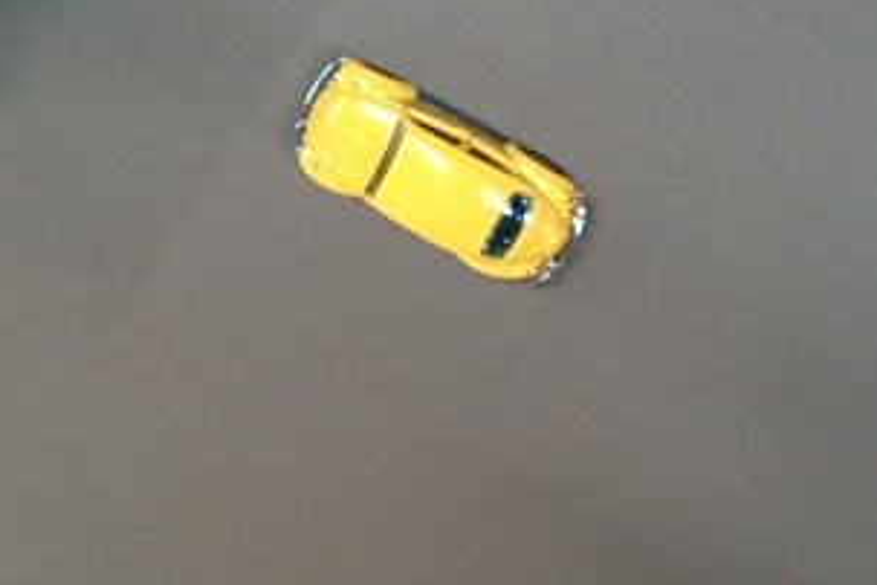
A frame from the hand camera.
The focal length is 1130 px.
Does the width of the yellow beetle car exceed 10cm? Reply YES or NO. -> NO.
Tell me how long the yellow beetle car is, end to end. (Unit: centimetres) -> About 11.2cm.
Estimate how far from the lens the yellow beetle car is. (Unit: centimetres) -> About 40.5cm.
